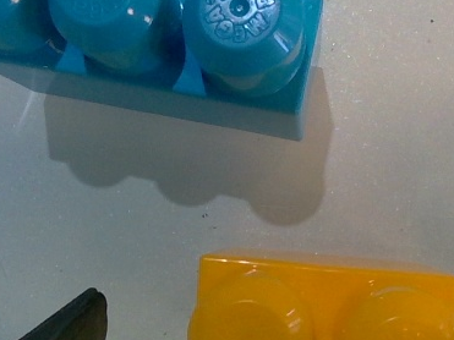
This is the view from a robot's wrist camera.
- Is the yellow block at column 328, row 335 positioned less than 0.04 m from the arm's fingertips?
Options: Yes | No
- Yes
